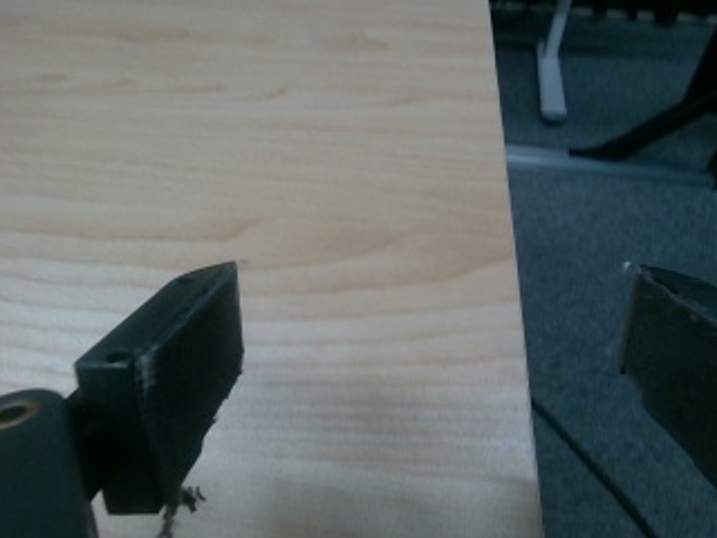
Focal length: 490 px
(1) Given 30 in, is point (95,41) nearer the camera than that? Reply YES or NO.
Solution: YES
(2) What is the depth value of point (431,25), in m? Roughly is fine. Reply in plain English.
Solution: Relative to the camera, point (431,25) sits at a depth of 0.32 m.
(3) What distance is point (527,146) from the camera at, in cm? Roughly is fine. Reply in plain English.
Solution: Relative to the camera, point (527,146) sits at a depth of 132 cm.
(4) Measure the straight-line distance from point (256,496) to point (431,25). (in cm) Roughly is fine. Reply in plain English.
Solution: In the real scene, point (256,496) and point (431,25) are separated by 30 cm, point to point.
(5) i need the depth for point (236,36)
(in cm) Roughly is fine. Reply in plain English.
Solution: The distance between the lens and point (236,36) is 30 cm.
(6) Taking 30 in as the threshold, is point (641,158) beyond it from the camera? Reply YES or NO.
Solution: YES
